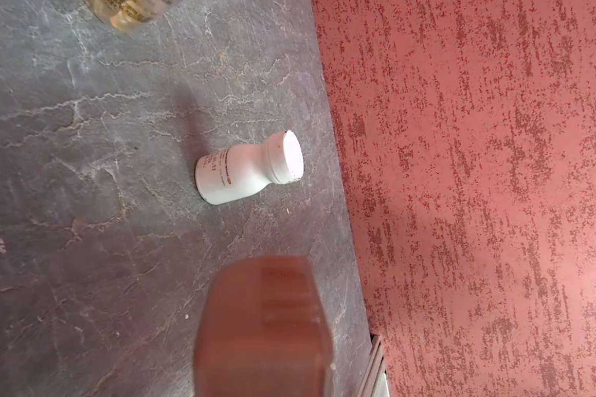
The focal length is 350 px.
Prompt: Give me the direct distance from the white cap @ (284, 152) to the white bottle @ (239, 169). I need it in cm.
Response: approximately 3.4 cm

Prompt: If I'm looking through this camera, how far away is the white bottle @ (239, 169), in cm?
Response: approximately 23.6 cm

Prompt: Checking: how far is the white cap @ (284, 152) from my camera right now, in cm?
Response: approximately 22.1 cm

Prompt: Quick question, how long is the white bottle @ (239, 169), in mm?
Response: approximately 77 mm

